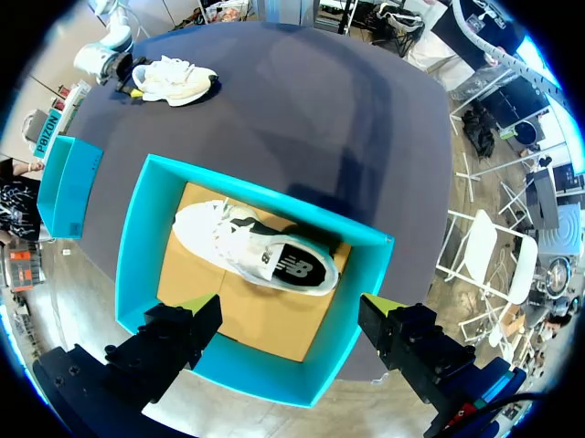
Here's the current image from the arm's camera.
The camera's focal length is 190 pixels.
Is the spot at (276, 364) in front of the spot at (206, 165), as seen from the camera? True or false? True.
Find the distance between the spot at (237, 166) and the camera. Report lengths in m. 0.37
Please report the distance between the lens and the spot at (335, 356). Report lengths in m. 0.23
What is the depth value of the spot at (295, 195) in m? 0.36
What depth does the camera see the spot at (182, 194) at in m? 0.35
Quick check: how far is the spot at (206, 165) from the spot at (182, 194) in m? 0.08
Distance from the spot at (335, 356) to the spot at (268, 62) in m? 0.66
Quick check: how far is the spot at (237, 166) from the spot at (295, 195) in m? 0.13
